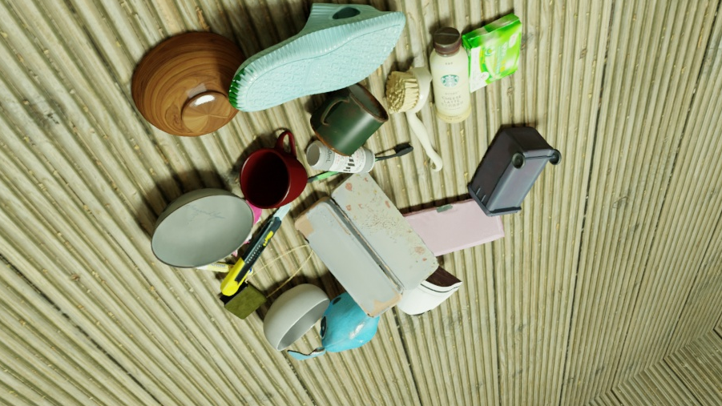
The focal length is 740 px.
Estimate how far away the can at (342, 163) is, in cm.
112.4
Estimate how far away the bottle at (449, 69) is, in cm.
109.9
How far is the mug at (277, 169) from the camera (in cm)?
107.0
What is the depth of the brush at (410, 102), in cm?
116.0
